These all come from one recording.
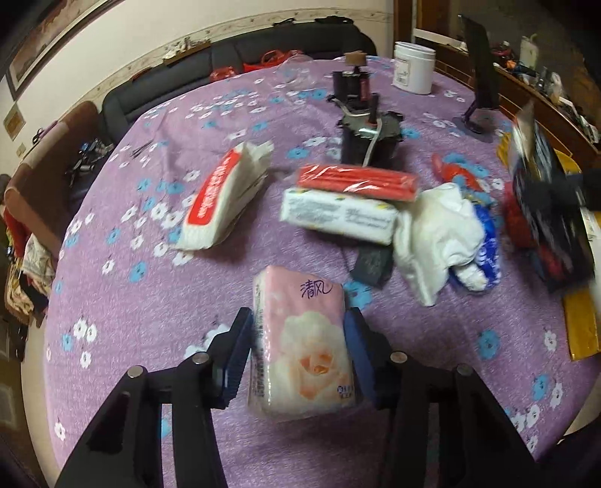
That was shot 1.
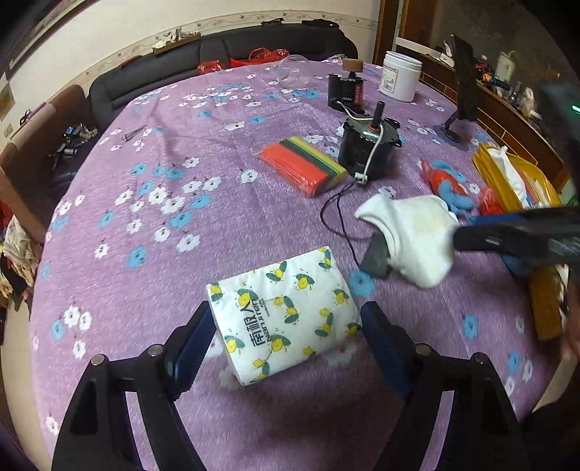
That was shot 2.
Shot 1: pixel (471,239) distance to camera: 4.8 inches.
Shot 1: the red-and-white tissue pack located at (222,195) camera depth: 6.6 inches.
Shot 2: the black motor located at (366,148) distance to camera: 7.5 inches.
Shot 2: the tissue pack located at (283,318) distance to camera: 4.0 inches.
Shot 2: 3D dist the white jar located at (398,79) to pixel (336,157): 12.4 inches.
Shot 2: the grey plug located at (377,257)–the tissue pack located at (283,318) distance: 3.6 inches.
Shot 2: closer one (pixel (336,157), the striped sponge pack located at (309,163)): The striped sponge pack located at (309,163).
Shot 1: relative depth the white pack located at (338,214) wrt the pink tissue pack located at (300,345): 1.5 inches.
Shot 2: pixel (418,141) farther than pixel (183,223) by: 3.3 inches.
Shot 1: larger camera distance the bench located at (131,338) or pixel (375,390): The bench located at (131,338).
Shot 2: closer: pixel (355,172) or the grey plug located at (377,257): The grey plug located at (377,257).
